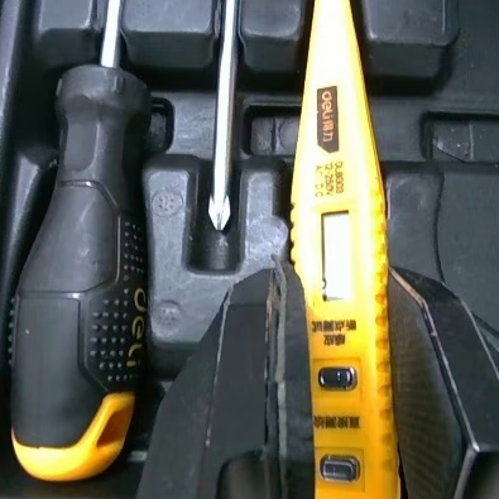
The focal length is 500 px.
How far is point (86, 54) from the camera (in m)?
0.12
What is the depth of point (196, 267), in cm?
10.6
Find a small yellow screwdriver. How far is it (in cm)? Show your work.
Position in the image: (339, 257)
Opposite edges: (292, 238), (384, 233)
Size in pixels = sqrt((384 - 292)^2 + (238 - 233)^2) = 92 px
Real size ≈ 1.8 cm
Distance from the camera = focal length * real size / size in pixels = 500 * 1.8 / 92 = 9.8 cm
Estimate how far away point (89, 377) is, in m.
0.09
